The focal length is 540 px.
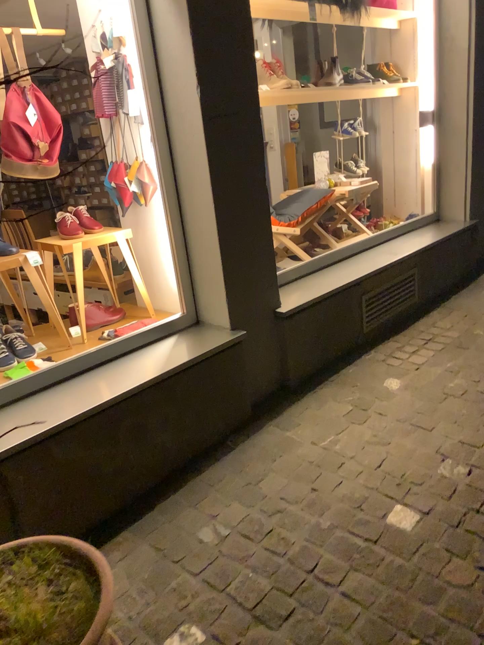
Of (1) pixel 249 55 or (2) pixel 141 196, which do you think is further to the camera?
(2) pixel 141 196

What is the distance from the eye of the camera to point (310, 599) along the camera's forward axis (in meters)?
1.55

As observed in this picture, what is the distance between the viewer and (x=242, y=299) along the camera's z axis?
96.5 inches

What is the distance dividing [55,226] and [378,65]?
2667mm

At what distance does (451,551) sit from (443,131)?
10.4 ft

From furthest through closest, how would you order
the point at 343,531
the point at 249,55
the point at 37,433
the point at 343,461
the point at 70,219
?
the point at 70,219 > the point at 249,55 > the point at 343,461 > the point at 343,531 > the point at 37,433

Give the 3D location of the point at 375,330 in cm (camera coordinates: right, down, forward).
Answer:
(80, 9, 319)

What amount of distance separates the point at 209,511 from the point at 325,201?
2.21m

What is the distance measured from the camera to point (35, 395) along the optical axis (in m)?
1.99

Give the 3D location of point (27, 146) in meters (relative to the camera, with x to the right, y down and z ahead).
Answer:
(-0.95, -0.75, 2.38)

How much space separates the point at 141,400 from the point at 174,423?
21 cm

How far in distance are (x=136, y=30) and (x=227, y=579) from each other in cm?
208

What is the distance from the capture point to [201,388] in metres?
2.26

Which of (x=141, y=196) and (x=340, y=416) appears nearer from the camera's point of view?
(x=340, y=416)

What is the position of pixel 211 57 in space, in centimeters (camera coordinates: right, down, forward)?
(-12, -102, 212)

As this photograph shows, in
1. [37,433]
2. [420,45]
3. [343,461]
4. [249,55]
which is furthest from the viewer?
[420,45]

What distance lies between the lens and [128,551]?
1.80 m

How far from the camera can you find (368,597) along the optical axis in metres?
1.54

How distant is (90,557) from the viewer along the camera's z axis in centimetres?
136

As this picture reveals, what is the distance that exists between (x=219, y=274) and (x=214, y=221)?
0.77 feet

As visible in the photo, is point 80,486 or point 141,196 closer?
point 80,486

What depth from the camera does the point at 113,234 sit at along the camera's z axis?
2.60m

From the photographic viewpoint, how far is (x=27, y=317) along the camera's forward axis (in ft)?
8.38
